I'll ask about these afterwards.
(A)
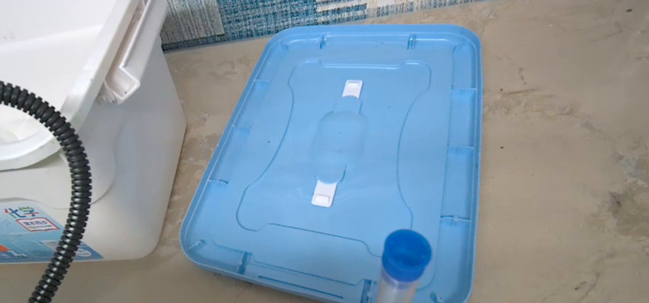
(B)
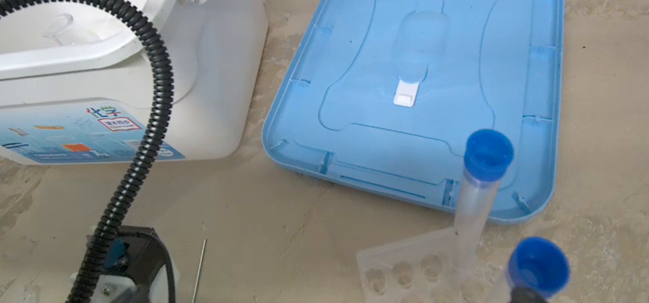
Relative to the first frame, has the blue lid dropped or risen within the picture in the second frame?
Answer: Risen
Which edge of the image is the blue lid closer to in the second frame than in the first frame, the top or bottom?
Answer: Top
